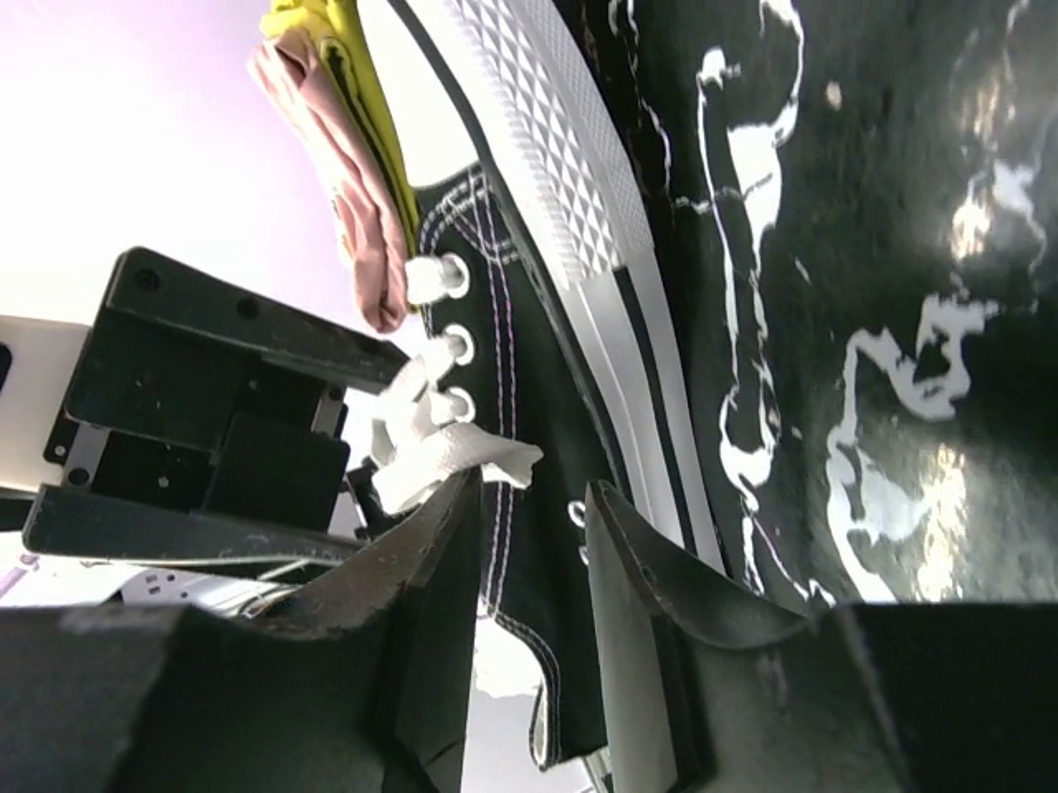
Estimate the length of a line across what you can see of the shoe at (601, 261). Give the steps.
Physical span ~ 2.7 cm
Opposite edges: (538, 292), (652, 238)
Apparent span = sqrt((652 - 538)**2 + (292 - 238)**2) = 126 px
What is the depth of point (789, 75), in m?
0.095
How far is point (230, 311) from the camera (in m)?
0.211
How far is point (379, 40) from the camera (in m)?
0.145
